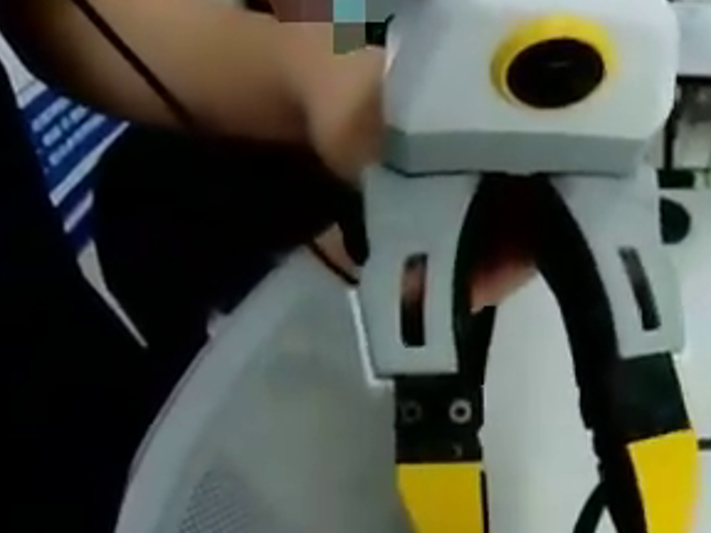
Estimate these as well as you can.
**Question:** Where along the depth axis is the surface at column 381, row 215, counting from the camera? Tell me briefly.
**Answer:** Estimated at 141 millimeters.

**Question:** How far off is the surface at column 670, row 405 from whoever took this picture? Tell me briefly.
**Answer:** About 114 millimeters from the camera.

**Question:** distance from camera to the surface at column 255, row 326? Answer in a sentence.
**Answer:** I'd estimate 298 millimeters.

**Question:** From this vantage point, how far off is the surface at column 183, row 445? Answer in a sentence.
**Answer:** It's 256 millimeters away.

